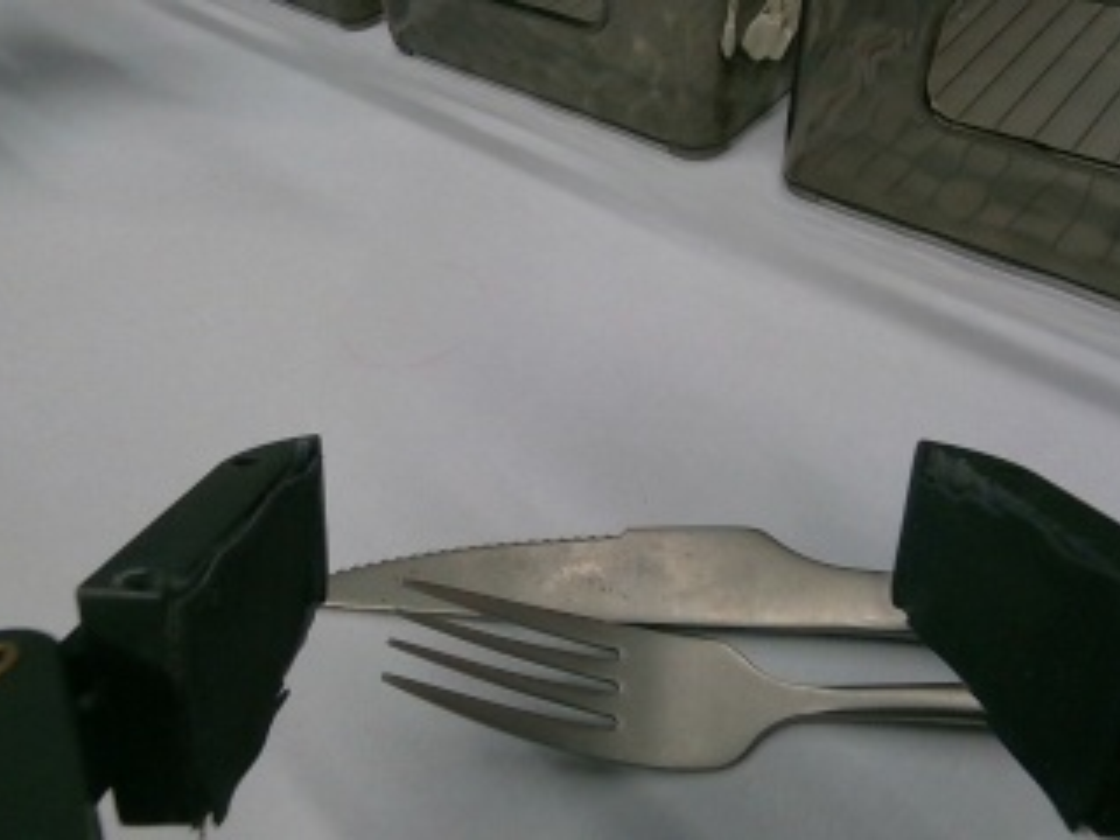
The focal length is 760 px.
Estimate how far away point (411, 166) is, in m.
0.242
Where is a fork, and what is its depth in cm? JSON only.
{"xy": [680, 705], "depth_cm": 12.7}
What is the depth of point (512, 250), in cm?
20.8
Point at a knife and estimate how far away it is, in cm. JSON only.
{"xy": [708, 575], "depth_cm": 14.1}
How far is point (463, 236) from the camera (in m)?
0.215
